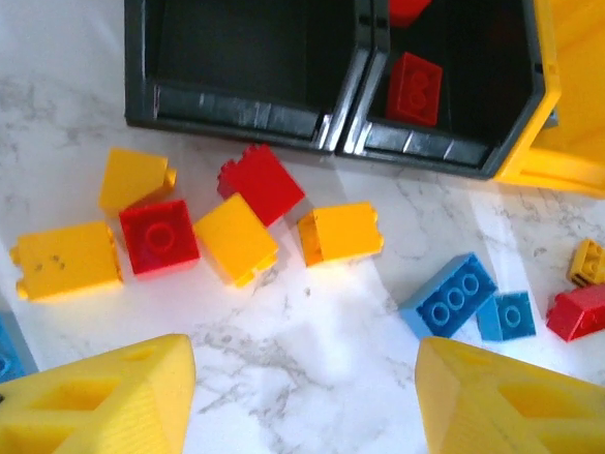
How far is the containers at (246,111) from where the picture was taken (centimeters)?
22.7cm
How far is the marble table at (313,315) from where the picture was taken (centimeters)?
25.4cm
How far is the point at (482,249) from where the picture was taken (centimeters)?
30.7cm
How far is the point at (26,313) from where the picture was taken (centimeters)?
20.6cm
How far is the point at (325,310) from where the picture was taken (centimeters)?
25.7cm
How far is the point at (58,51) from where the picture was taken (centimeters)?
23.8cm
